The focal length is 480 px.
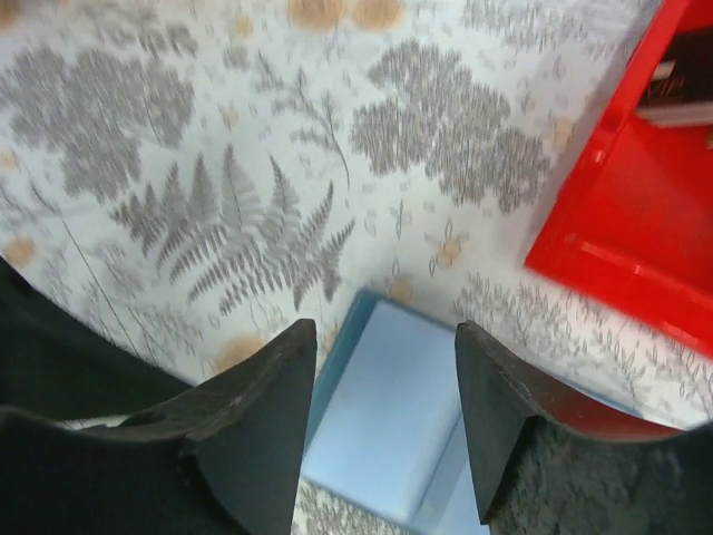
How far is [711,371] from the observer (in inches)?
8.99

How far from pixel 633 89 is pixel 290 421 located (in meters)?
0.195

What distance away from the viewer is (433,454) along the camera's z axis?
237 millimetres

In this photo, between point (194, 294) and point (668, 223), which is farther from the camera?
point (194, 294)

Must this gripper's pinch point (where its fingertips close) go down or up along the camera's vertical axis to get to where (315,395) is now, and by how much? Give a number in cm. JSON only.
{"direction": "down", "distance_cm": 4.6}

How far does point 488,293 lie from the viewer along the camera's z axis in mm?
258

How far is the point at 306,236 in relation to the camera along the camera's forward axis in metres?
0.285

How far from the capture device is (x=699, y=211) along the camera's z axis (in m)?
0.243

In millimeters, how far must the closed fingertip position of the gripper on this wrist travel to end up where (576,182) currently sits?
120

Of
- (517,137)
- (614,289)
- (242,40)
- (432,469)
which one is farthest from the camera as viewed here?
(242,40)

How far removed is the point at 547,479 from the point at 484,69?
27.4 centimetres

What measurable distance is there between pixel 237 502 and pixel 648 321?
0.663ft

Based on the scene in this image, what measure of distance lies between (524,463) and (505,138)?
23.5 cm

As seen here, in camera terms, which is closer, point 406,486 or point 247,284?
point 406,486

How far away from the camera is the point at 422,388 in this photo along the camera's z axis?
0.243 metres

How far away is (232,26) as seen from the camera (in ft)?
1.077

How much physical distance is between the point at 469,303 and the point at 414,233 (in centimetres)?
5.0

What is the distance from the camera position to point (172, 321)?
290mm

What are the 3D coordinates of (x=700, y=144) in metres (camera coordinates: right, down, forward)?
(0.188, -0.067, 0.250)

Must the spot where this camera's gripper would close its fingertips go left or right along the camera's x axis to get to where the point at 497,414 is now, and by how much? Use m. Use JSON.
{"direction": "right", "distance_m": 0.018}

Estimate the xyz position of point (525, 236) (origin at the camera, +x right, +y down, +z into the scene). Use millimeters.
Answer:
(93, -17, 261)

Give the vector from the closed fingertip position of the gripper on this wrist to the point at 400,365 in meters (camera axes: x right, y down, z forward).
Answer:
(0.014, 0.030, 0.097)

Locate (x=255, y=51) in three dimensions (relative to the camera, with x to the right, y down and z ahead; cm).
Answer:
(-6.6, -14.1, 32.0)

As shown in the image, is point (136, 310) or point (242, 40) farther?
point (242, 40)

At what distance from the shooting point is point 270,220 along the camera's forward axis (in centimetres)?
29.2

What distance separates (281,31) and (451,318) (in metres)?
0.217

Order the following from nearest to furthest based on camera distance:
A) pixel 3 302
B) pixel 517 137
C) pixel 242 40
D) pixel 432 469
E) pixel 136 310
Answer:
pixel 3 302 → pixel 432 469 → pixel 517 137 → pixel 136 310 → pixel 242 40
